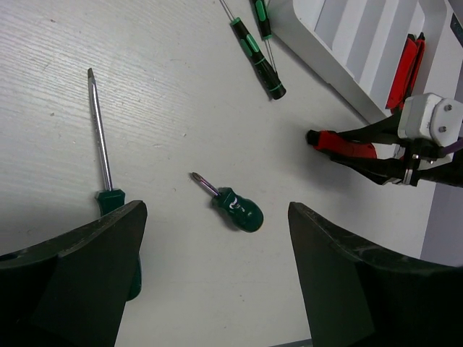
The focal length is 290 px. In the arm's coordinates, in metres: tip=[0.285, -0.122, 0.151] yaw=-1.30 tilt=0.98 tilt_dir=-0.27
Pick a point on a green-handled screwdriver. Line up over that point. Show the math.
Green-handled screwdriver: pixel (111, 198)
Where the gripper would land: (130, 184)
Gap right in the image ≈ -0.022 m
Gap up in the image ≈ -0.008 m
Image right, in the arm's axes = (cos(yaw), sin(yaw)) = (cos(-1.30), sin(-1.30)) = (0.267, -0.964)
Image up, in the arm's axes = (-sin(yaw), cos(yaw)) = (0.964, 0.267)
Move = gap right · image right + gap up · image up = -0.022 · (0.267, -0.964) + (-0.008) · (0.964, 0.267) = (-0.014, 0.019) m
Goal = tip + move = (0.285, -0.122) + (-0.014, 0.019) = (0.271, -0.103) m
Length of the move = √((-0.014)² + 0.019²) = 0.024 m
Already lined up (within 0.02 m)? 0.024 ≥ 0.02, so no
